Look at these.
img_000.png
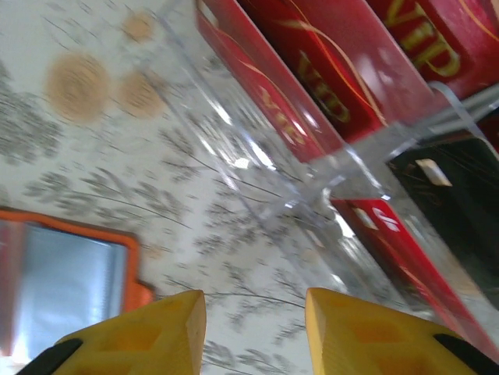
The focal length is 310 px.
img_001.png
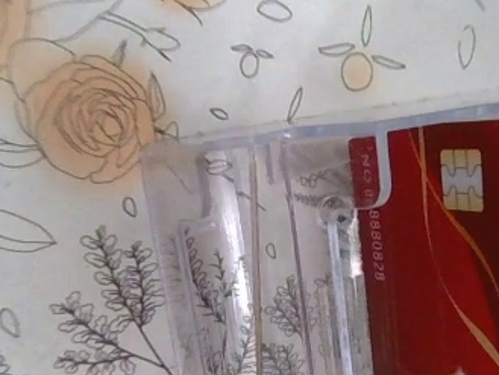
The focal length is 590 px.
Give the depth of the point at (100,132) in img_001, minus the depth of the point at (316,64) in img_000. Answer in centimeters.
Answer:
2.8
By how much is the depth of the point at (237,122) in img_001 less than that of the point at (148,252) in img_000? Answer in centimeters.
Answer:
5.2
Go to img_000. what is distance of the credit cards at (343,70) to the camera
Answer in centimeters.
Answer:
9.9
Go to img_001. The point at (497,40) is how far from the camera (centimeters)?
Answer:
16.5
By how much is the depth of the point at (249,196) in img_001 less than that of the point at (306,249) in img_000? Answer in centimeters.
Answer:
4.1
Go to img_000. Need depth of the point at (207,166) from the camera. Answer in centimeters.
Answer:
18.4
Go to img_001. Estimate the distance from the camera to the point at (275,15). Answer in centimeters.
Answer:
14.4
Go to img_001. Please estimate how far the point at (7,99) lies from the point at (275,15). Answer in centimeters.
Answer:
6.3
